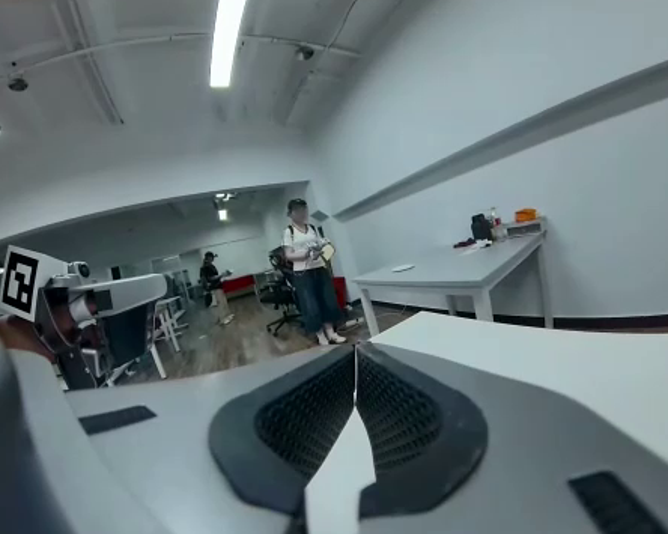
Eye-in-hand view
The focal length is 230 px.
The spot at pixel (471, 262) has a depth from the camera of 1.06 metres.
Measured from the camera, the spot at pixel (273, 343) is 3.01 metres away.
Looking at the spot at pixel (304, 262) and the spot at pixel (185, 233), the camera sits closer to the spot at pixel (304, 262).
